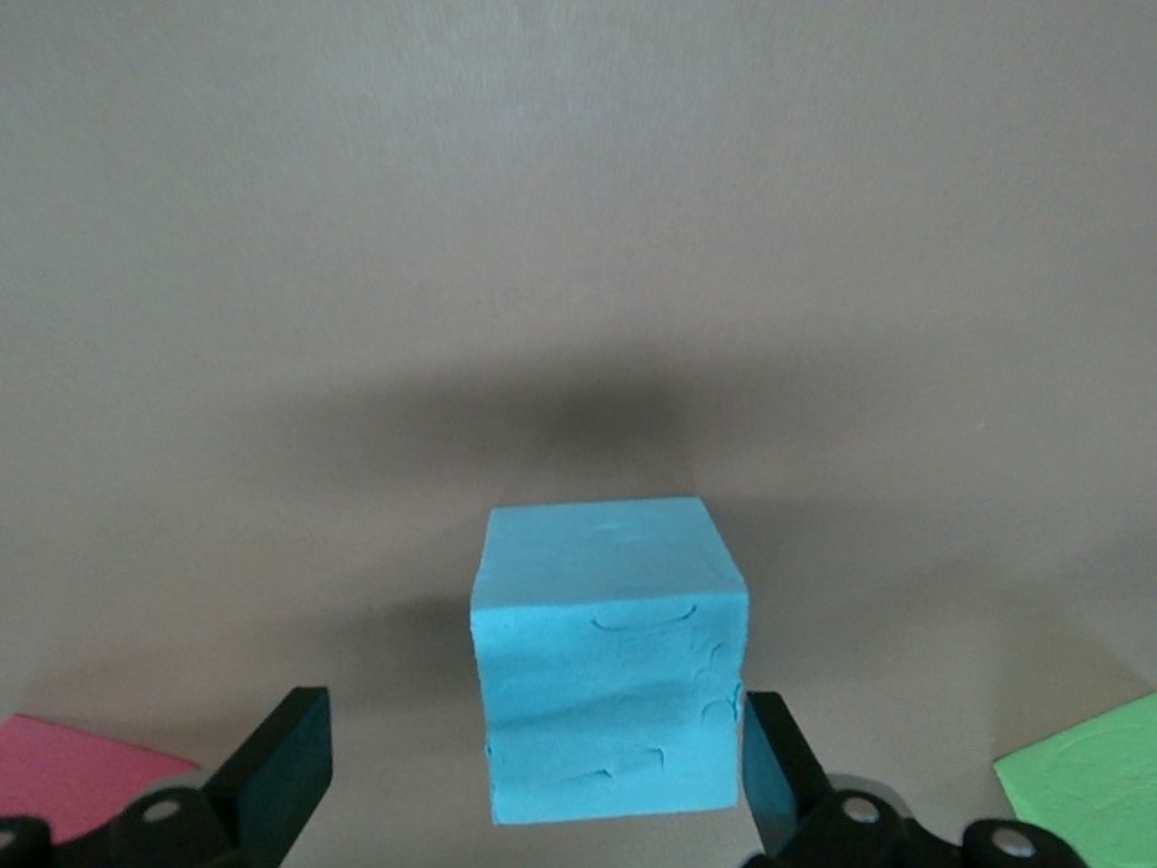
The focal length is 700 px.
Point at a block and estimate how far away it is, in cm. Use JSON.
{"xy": [608, 606], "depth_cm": 14.7}
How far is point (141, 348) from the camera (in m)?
0.18
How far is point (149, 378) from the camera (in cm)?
18.7
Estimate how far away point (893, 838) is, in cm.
9.8
